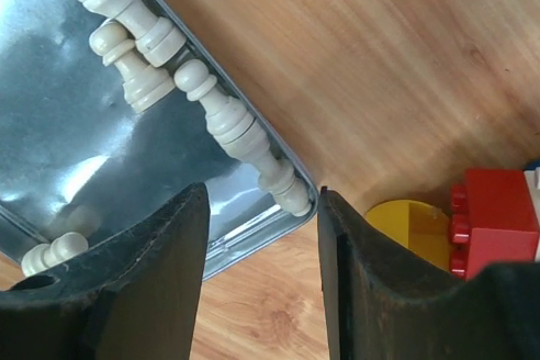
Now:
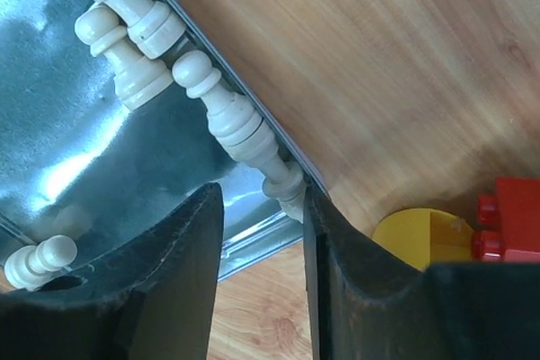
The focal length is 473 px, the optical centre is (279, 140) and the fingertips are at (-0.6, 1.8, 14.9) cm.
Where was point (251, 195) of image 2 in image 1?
[251, 191]
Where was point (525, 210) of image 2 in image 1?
[491, 196]
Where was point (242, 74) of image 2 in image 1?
[235, 79]
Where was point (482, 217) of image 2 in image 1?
[454, 204]
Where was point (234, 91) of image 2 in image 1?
[229, 95]
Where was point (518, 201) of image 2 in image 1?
[485, 188]
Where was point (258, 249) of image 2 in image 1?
[254, 242]
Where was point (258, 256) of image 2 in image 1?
[252, 249]
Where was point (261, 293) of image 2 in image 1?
[258, 286]
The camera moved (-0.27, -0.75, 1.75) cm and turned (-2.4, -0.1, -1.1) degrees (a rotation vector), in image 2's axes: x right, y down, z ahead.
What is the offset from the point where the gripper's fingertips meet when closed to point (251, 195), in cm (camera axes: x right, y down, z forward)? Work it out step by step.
In image 1: (251, 191)
Lens distortion: small
Without the rotation = (251, 191) rotated by (2.4, 0.1, 1.1) degrees = (251, 170)
Disparity in y = 170 - 195 = -25 px
Pixels from centre = 170 - 140 = 30 px
Depth = (focal length * move down - pixels from centre * move ahead) / disparity = (473 * (-0.75) - 30 * 1.75) / (-25) = (-354.75 - 52.5) / (-25) = -407.25 / (-25) = 16.3 cm
Right of the camera = (x - centre x) * depth / focal length = (251 - 279) * 16.3 / 473 = -1.0 cm
Down from the camera = (y - centre y) * depth / focal length = (195 - 140) * 16.3 / 473 = 1.9 cm
From the fingertips = (right, down, depth) - fingertips = (-1.0, 1.9, 16.3) - (-0.6, 1.8, 14.9) = (-0.4, 0.1, 1.4) cm
Would the fingertips close on that exact spot? maybe
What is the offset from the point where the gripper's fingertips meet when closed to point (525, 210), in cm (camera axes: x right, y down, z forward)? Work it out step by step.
In image 1: (491, 196)
Lens distortion: small
Without the rotation = (491, 196) rotated by (2.4, 0.1, 1.1) degrees = (490, 180)
Disparity in x = 490 - 525 = -35 px
Pixels from centre = 490 - 279 = 211 px
Depth = (focal length * move right - pixels from centre * move ahead) / disparity = (473 * (-0.27) - 211 * 1.75) / (-35) = (-127.71 - 369.25) / (-35) = -496.96 / (-35) = 14.2 cm
Right of the camera = (x - centre x) * depth / focal length = (525 - 279) * 14.2 / 473 = 7.4 cm
Down from the camera = (y - centre y) * depth / focal length = (210 - 140) * 14.2 / 473 = 2.1 cm
From the fingertips = (right, down, depth) - fingertips = (7.4, 2.1, 14.2) - (-0.6, 1.8, 14.9) = (8.0, 0.3, -0.7) cm
Would the fingertips close on that exact spot? no
